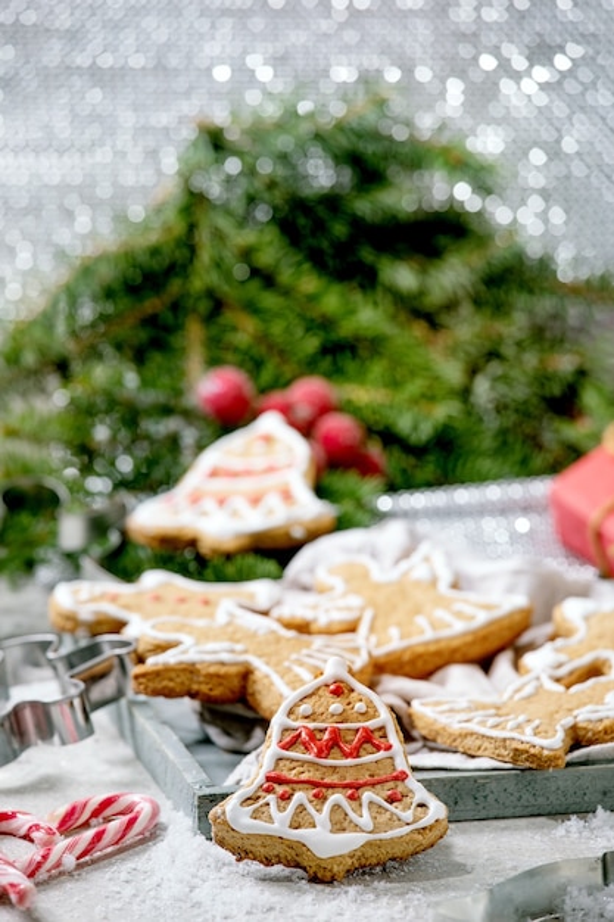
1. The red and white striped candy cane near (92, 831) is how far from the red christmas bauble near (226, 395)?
~34.2 centimetres
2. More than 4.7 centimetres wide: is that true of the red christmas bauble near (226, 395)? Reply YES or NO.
NO
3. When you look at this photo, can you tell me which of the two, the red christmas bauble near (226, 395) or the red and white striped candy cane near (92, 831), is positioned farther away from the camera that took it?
the red christmas bauble
